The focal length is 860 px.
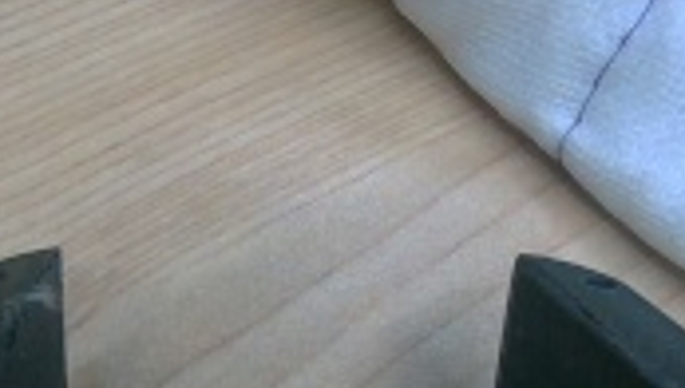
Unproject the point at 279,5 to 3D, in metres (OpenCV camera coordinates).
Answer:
(-0.011, -0.031, 0.148)

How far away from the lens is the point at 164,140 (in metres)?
0.128

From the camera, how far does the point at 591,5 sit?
125mm

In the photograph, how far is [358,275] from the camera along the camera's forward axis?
11.9cm

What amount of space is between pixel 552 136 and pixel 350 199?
30 mm

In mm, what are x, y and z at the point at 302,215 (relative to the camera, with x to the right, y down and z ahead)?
(-6, 3, 124)

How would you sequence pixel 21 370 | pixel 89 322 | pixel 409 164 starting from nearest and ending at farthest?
pixel 21 370 → pixel 89 322 → pixel 409 164

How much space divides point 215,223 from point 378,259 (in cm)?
2.3

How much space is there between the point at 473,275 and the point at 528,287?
0.107 feet

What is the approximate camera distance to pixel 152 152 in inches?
4.98

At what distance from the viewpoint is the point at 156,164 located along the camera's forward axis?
0.411 ft

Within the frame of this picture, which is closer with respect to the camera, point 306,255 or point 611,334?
point 611,334

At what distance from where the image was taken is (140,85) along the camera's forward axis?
13.4cm

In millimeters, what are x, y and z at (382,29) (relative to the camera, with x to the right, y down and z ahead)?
(6, -26, 147)

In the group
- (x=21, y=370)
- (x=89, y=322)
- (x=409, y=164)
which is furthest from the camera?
(x=409, y=164)

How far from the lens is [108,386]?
10.4cm

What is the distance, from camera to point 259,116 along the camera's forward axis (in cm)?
13.3

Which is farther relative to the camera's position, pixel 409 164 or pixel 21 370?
pixel 409 164

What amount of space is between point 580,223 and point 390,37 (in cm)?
4.3

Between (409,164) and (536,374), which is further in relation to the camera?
(409,164)

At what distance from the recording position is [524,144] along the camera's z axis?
137 mm

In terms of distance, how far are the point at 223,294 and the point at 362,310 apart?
19 mm

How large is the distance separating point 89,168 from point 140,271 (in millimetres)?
19
